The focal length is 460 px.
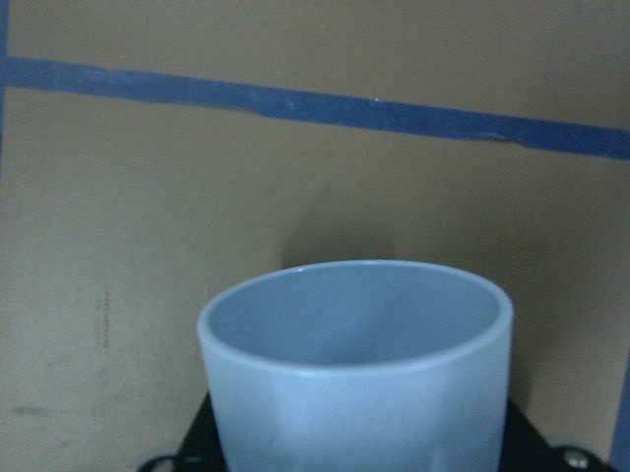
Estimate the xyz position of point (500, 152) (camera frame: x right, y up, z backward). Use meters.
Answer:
(0.064, 0.029, -0.158)

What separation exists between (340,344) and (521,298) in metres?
0.068

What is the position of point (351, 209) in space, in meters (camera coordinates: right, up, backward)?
(0.012, 0.010, -0.160)

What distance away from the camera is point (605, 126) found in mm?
158

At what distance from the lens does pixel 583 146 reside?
0.518 ft

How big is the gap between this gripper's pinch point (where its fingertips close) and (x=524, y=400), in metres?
0.065

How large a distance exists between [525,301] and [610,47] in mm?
92

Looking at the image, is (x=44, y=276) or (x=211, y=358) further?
(x=44, y=276)

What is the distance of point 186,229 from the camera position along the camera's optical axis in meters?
0.160

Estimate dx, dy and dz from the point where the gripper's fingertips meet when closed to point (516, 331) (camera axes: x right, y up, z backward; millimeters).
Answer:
(60, 23, -5)

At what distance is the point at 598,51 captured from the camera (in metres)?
0.155

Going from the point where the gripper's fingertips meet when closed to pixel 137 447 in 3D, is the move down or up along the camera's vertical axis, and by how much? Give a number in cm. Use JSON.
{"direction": "down", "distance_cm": 2.0}

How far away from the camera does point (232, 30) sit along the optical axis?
153 millimetres

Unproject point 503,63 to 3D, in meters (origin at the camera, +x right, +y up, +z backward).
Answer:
(0.064, 0.059, -0.155)

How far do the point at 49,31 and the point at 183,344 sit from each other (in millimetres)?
116

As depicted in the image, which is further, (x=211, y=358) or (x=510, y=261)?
(x=510, y=261)

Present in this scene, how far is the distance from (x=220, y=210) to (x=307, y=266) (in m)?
0.036

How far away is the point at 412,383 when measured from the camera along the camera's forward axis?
3.99 inches

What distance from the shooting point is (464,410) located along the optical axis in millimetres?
110

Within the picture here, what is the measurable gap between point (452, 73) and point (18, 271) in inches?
6.54

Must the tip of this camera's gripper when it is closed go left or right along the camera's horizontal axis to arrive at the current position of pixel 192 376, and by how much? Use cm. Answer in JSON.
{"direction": "left", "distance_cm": 5.7}

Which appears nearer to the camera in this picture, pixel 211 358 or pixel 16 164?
pixel 211 358

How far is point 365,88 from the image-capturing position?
0.155m

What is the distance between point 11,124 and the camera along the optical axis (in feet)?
0.509
